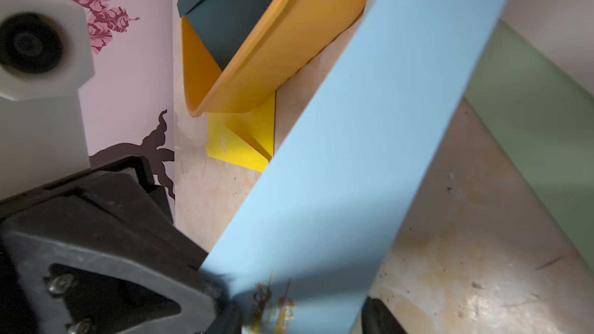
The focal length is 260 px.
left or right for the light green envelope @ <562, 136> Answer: right
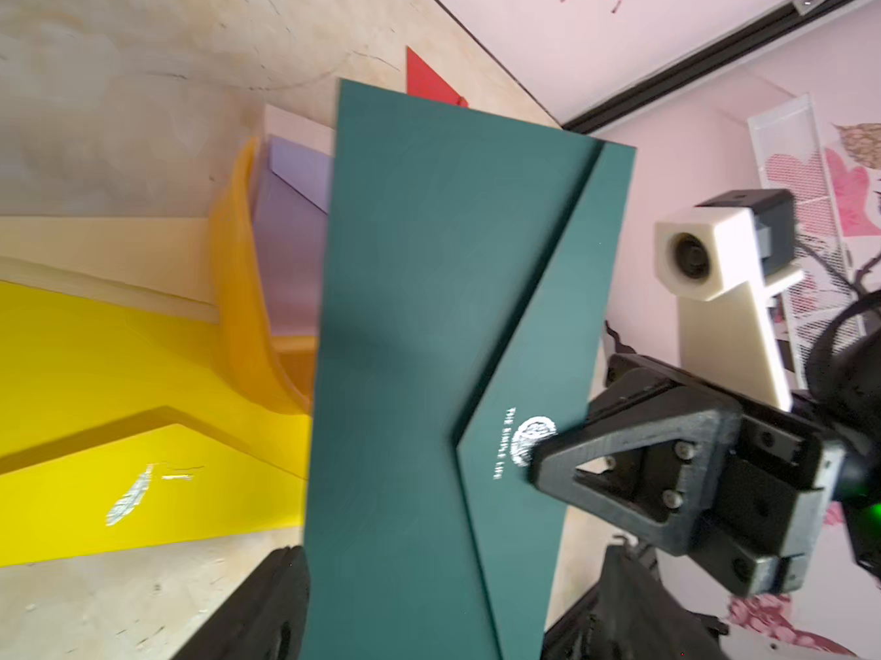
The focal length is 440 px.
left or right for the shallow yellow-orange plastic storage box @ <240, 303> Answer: left
